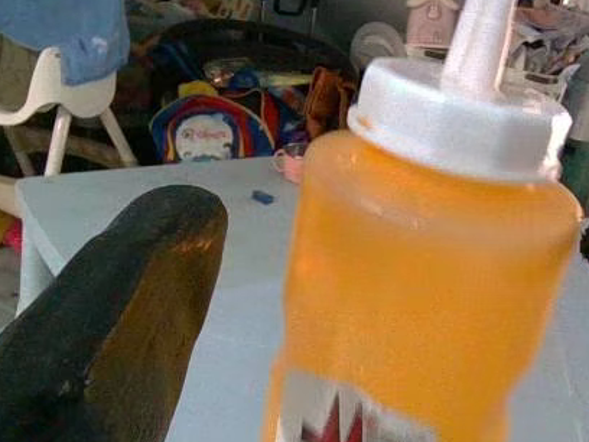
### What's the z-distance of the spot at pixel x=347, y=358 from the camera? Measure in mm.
104 millimeters

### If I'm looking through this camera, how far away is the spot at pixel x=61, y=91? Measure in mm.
1271 millimeters

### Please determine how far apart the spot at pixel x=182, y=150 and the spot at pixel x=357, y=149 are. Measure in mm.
1374 millimeters

